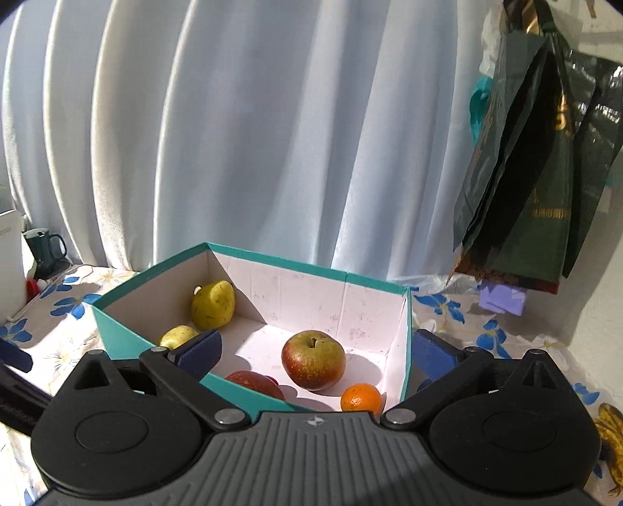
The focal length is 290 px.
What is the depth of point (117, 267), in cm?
50.4
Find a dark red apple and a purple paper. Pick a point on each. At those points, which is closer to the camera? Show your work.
Dark red apple: pixel (312, 357), depth ≈ 28.4 cm
Purple paper: pixel (500, 299), depth ≈ 37.7 cm
Compare the depths: 28.4 < 37.7
Closer: dark red apple
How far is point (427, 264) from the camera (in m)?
0.580
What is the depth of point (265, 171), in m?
0.482
